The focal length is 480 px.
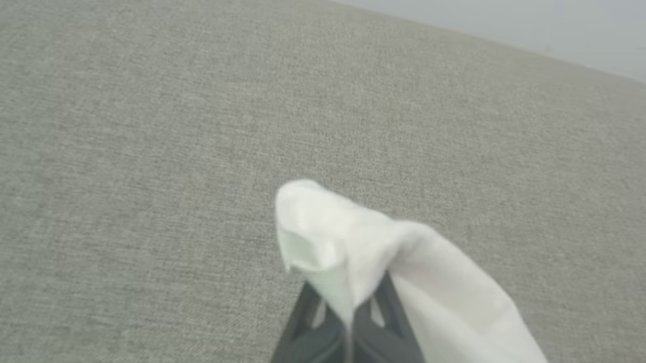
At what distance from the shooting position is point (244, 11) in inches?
13.53

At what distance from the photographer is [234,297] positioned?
0.552ft

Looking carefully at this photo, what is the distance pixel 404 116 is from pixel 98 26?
6.96 inches

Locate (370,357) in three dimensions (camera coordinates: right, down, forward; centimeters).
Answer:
(0.7, 2.8, 7.3)

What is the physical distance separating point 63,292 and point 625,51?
65.1 cm

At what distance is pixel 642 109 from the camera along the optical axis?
0.35 meters

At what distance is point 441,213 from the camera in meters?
0.22

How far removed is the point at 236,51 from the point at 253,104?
0.06 metres

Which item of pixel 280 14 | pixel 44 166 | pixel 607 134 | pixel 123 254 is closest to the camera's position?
pixel 123 254

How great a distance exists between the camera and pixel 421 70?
1.052 ft

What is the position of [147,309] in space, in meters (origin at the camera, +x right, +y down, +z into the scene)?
(-0.058, 0.042, 0.159)

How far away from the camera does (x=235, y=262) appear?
0.588ft

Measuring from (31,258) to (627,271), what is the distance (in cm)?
24.6

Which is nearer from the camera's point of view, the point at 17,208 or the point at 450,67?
the point at 17,208

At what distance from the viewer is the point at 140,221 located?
186 mm

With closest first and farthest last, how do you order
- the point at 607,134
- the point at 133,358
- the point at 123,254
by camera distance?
the point at 133,358
the point at 123,254
the point at 607,134

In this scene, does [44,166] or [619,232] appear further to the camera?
[619,232]

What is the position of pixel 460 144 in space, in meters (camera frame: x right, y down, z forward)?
(0.074, -0.020, 0.260)

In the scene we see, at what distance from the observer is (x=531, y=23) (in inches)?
22.33

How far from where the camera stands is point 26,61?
24.6 cm

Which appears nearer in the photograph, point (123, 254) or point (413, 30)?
point (123, 254)

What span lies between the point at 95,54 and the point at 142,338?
0.553 ft

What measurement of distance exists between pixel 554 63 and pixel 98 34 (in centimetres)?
32.7
